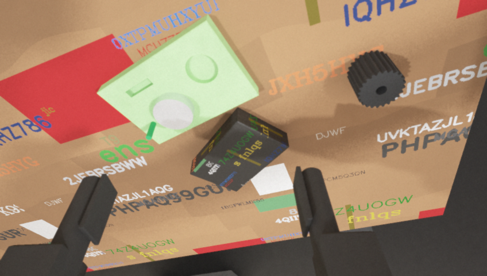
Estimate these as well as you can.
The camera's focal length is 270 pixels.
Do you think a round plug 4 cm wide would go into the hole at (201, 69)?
Nope.
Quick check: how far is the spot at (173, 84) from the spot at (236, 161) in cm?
8
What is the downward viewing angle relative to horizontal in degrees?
45
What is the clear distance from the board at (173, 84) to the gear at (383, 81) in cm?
6
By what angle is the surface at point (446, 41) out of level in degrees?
0
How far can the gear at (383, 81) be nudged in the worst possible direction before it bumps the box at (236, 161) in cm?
6
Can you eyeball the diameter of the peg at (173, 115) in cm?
3
